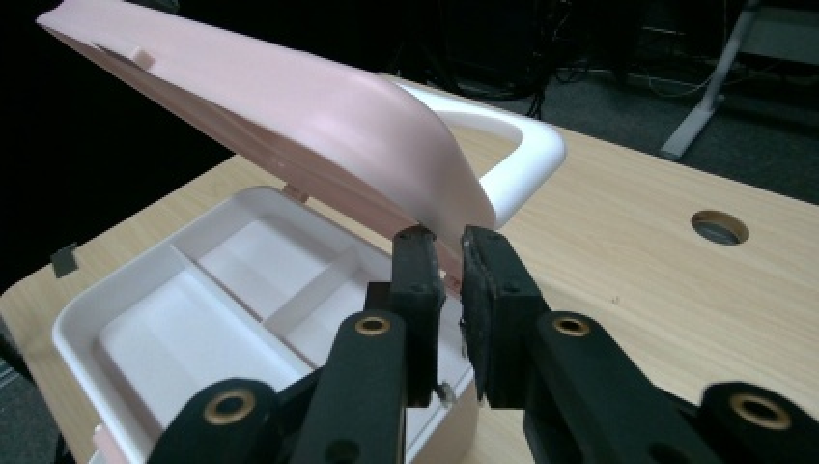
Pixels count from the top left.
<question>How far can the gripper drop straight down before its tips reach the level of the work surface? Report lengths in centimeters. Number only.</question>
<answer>23.3</answer>
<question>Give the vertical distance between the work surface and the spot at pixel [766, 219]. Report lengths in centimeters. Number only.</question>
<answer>0.0</answer>
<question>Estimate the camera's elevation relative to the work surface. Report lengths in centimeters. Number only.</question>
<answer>31.8</answer>
